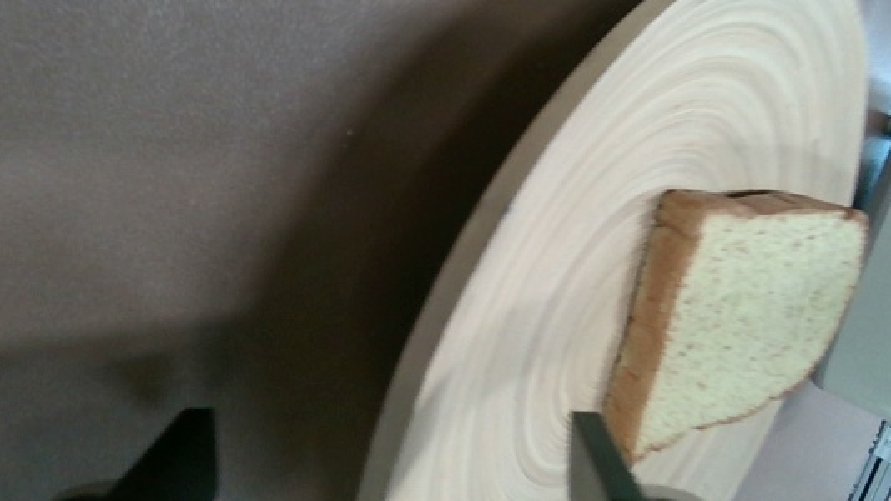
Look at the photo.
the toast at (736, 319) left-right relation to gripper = right
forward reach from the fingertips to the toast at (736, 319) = 10.5 centimeters
